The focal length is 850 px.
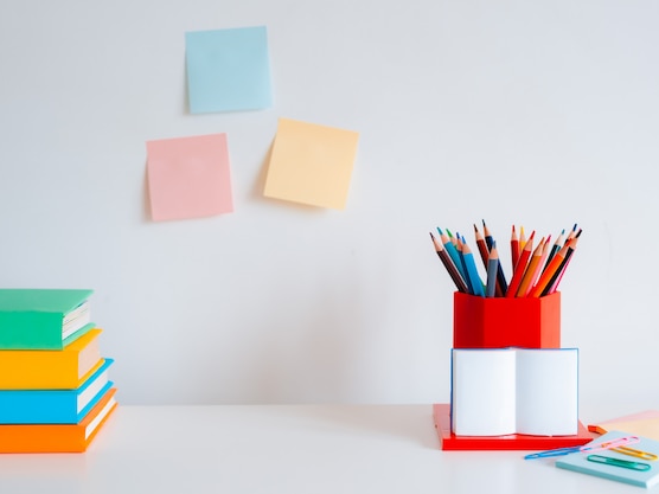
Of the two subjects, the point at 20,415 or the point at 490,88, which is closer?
the point at 20,415

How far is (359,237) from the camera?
117cm

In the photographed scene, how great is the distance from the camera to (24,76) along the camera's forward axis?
1.18 m

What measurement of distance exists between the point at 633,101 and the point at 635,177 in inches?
4.0

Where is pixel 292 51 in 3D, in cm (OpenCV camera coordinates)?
(-5, -27, 116)

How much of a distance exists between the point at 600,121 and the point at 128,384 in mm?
748

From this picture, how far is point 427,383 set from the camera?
1187mm

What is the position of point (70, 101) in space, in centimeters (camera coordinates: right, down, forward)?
(-36, -20, 118)

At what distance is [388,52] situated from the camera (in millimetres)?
1161

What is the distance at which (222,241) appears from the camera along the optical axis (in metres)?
1.18

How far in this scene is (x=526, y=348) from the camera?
0.93 m

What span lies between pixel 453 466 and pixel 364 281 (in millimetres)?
375

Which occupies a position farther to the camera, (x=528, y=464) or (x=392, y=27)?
(x=392, y=27)

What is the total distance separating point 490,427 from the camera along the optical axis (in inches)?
36.0

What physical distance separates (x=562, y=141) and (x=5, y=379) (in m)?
0.77

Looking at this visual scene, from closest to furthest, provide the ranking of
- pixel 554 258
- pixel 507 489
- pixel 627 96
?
1. pixel 507 489
2. pixel 554 258
3. pixel 627 96

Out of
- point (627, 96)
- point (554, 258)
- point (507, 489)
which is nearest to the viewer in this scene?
point (507, 489)

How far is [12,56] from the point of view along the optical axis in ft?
3.87

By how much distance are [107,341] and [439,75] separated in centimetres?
59

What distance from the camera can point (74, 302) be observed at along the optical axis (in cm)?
95

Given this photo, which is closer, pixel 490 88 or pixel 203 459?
pixel 203 459

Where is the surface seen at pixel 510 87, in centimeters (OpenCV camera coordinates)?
(25, -22, 116)

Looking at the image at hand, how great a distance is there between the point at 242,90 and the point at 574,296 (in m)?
0.54
